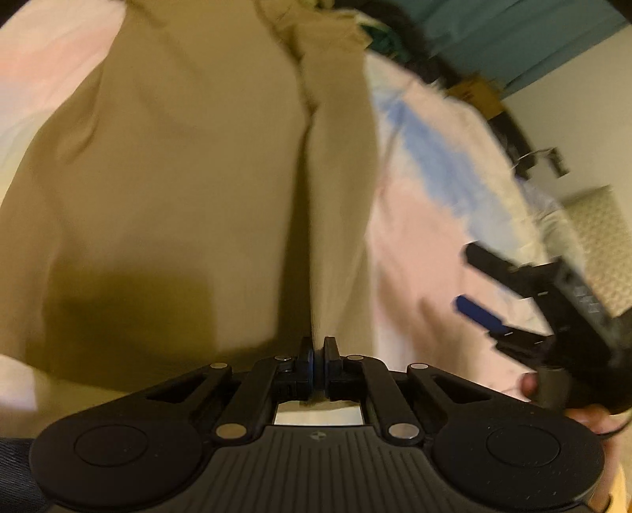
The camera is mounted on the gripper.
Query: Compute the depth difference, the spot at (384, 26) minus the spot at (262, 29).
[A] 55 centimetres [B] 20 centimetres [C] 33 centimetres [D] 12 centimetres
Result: [A] 55 centimetres
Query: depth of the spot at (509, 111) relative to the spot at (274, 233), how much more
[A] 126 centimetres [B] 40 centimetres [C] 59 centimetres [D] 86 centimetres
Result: [A] 126 centimetres
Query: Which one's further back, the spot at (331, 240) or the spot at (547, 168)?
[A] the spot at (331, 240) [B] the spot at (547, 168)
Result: [B] the spot at (547, 168)
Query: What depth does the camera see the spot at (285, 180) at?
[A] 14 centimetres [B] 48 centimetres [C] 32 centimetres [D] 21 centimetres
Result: [D] 21 centimetres
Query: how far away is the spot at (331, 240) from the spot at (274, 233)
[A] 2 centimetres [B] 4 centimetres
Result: [B] 4 centimetres
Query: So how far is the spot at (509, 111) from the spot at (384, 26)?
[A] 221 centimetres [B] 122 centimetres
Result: [B] 122 centimetres
